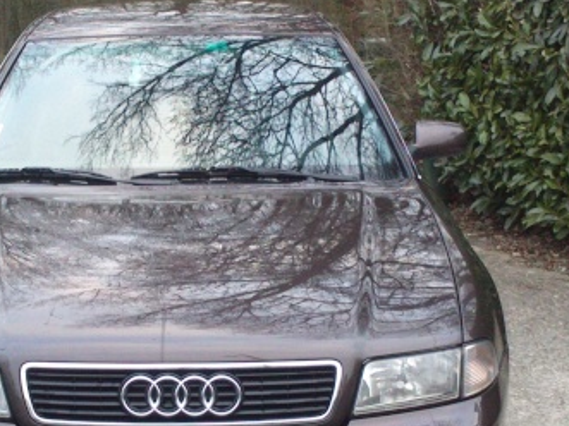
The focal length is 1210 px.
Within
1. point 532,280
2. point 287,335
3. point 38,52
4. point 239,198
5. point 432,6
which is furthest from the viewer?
point 432,6

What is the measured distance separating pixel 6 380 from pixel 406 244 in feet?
4.43

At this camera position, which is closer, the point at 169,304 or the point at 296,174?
the point at 169,304

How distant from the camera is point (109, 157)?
4.37 metres

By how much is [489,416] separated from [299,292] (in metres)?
0.62

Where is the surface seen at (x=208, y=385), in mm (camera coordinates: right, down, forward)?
(-196, 449, 3121)

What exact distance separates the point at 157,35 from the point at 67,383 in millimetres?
2244

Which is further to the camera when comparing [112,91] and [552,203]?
[552,203]

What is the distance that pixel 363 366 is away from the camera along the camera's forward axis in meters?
3.21

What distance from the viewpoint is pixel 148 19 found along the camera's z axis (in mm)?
5274

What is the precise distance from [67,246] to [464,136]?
6.48 ft

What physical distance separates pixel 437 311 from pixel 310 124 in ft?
4.44

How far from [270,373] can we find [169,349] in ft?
0.90

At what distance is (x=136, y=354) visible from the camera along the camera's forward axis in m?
3.12

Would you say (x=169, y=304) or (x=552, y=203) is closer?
(x=169, y=304)

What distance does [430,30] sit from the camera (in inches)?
363

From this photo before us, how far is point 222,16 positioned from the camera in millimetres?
5282

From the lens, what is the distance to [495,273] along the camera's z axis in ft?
25.1

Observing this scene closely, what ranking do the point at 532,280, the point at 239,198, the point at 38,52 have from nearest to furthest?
the point at 239,198 → the point at 38,52 → the point at 532,280

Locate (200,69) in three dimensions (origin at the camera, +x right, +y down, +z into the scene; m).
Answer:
(-0.34, -0.57, 4.82)

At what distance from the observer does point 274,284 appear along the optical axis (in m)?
3.46

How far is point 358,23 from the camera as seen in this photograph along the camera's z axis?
1459 centimetres

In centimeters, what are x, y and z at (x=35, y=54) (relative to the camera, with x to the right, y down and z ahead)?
(-103, -66, 497)
